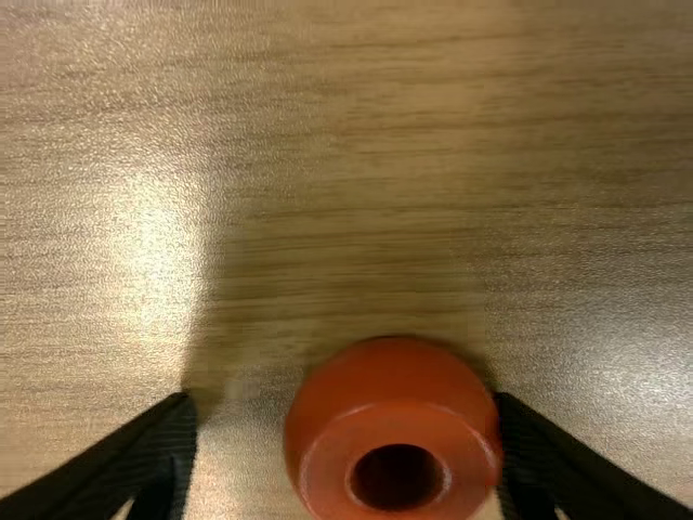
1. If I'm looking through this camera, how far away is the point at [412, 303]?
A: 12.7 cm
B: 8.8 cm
B
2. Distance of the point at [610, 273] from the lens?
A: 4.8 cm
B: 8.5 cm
B
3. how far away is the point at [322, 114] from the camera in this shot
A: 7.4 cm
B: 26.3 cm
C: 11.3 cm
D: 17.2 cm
A
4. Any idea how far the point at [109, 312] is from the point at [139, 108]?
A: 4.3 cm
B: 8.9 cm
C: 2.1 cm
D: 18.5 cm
A
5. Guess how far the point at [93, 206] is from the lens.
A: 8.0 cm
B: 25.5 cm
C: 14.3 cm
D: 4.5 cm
A
